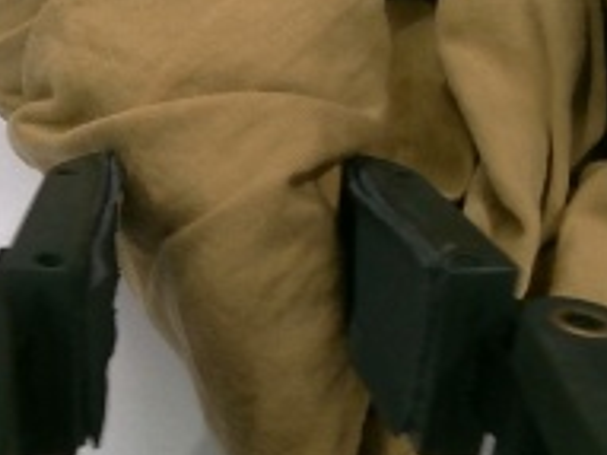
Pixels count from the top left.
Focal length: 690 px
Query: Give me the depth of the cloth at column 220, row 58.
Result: 9.4 cm.
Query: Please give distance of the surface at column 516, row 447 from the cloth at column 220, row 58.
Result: 5.9 cm.
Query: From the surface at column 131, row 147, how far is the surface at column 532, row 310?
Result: 5.4 cm.
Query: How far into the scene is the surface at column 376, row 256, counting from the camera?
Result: 8.6 cm.
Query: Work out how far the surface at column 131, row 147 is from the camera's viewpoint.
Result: 9.4 cm.
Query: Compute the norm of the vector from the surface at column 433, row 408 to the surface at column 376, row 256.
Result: 1.9 cm.
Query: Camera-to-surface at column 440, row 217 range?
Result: 8.6 cm.
